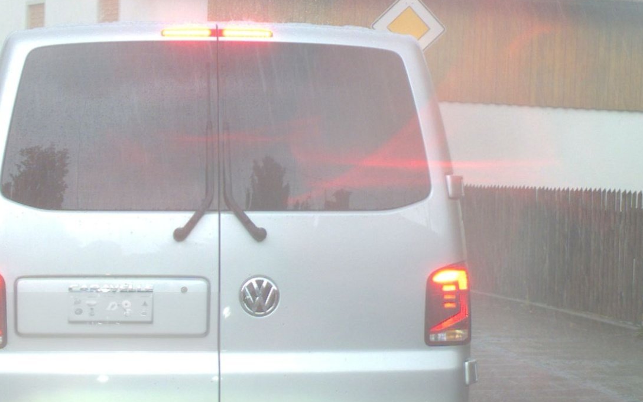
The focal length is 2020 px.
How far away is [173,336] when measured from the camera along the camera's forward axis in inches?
262

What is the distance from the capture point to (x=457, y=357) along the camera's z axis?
6.77m

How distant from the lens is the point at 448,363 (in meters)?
6.76

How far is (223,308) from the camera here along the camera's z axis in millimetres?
6617

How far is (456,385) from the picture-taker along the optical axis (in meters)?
6.67

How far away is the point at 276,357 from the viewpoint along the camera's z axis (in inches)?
264

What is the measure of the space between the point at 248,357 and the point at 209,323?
0.58 feet

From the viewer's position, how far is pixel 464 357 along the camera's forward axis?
266 inches

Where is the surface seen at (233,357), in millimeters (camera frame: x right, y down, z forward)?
(-291, 513, 6694)

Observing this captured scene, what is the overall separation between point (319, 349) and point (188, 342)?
433 millimetres

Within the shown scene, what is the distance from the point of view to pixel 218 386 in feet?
21.9

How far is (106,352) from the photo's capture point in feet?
21.9

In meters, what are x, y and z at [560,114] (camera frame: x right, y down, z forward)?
(4.86, -1.76, 41.27)

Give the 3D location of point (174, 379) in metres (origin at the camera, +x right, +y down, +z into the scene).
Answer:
(-0.48, 0.58, 6.66)
